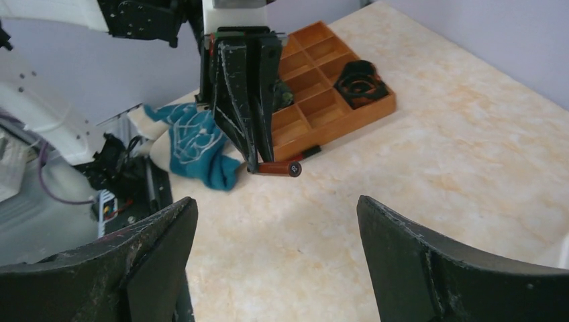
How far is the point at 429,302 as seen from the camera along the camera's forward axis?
0.08 meters

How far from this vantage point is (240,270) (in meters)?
0.47

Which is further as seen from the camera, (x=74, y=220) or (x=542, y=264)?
(x=74, y=220)

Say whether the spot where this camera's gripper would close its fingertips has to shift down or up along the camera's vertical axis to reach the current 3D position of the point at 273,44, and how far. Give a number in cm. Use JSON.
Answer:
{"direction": "up", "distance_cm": 12.5}

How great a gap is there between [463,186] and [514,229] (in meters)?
0.09

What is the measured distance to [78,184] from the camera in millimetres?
702

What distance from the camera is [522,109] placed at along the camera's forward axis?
0.51m

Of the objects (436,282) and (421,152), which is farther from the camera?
(421,152)

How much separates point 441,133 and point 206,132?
0.44m

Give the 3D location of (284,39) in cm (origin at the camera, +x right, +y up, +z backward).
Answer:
(-0.1, 11.5, -26.8)

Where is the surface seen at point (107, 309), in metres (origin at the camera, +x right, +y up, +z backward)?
(-0.044, -0.037, -0.072)

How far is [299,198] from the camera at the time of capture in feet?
1.71

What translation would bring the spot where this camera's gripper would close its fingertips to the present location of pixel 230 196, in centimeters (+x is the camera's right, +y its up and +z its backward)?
(-10.1, -4.4, -41.6)

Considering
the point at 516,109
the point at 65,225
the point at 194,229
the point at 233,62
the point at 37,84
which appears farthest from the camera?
the point at 65,225

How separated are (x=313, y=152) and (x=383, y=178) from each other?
0.14 m

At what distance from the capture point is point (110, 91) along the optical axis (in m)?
0.77

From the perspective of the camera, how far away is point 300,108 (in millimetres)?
602

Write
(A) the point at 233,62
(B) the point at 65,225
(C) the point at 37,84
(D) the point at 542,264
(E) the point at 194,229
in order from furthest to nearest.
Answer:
(B) the point at 65,225, (C) the point at 37,84, (D) the point at 542,264, (A) the point at 233,62, (E) the point at 194,229

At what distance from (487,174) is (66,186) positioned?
90.1 centimetres

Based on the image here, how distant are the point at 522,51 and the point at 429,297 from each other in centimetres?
62.9

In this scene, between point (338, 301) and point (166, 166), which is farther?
point (166, 166)

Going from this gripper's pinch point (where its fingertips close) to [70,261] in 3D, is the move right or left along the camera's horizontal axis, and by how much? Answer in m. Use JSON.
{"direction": "left", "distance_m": 0.047}

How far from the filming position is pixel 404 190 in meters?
0.48

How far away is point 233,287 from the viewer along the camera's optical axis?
18.14 inches

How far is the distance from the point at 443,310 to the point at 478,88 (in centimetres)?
61.5

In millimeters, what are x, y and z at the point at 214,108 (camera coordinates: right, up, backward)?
(-72, 56, -295)

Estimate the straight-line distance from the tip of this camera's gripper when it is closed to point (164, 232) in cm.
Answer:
5.9
